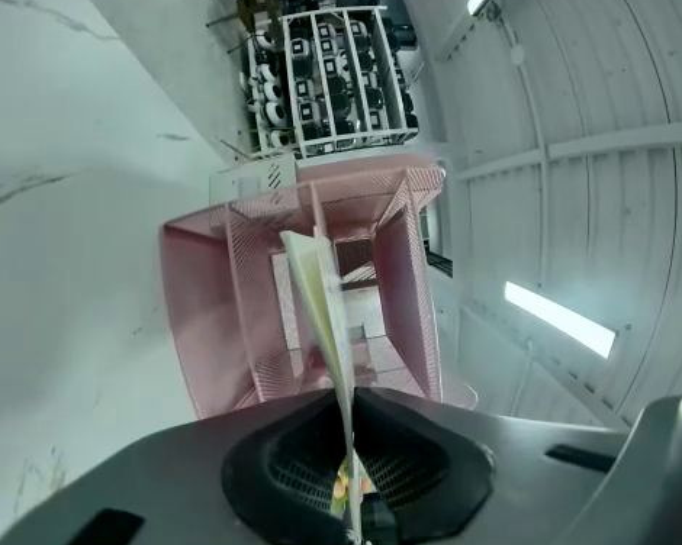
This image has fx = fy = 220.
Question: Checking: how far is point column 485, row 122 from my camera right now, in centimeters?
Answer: around 212.5 centimeters

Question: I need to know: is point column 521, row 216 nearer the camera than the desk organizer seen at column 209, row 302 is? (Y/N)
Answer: N

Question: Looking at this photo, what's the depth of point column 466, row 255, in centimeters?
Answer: around 314.0 centimeters

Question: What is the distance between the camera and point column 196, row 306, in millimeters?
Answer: around 222 millimeters

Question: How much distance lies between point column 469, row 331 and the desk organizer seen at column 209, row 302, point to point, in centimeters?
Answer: around 400.9 centimeters

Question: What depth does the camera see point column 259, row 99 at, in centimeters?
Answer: around 219.0 centimeters

